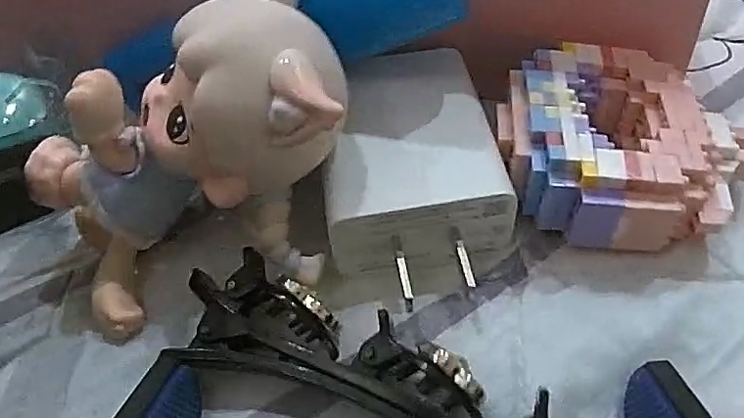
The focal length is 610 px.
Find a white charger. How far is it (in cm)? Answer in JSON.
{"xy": [417, 185], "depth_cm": 12.0}
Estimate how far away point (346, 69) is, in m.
0.141
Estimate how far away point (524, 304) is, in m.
0.122
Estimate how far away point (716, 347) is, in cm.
11.2
